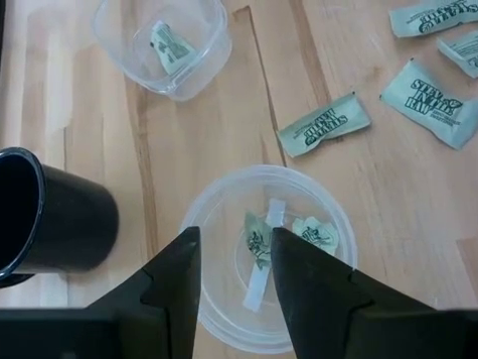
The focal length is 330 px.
<question>Is the stray packet seen at (341, 117) or is the green-and-white Stevia packet seen at (449, 115) the farther one from the camera?</question>
<answer>Farther: the stray packet</answer>
<question>What depth does the camera see the black cup at in m?</question>
<answer>About 0.22 metres.</answer>
<question>Looking at this picture, how long is the stray packet seen at (341, 117) in m?</question>
<answer>Estimated 0.06 metres.</answer>
